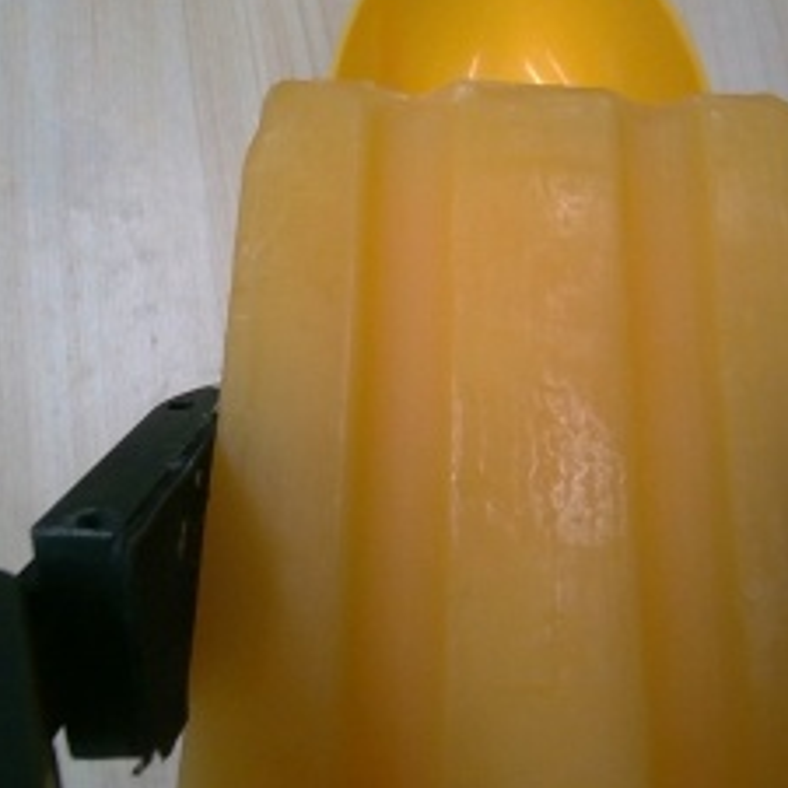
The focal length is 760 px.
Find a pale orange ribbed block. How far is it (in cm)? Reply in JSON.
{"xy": [527, 460], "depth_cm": 7.5}
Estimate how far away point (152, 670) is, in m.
0.07
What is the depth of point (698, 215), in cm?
8.2
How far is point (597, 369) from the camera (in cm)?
7.8
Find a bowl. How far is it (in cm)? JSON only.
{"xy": [520, 19], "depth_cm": 15.6}
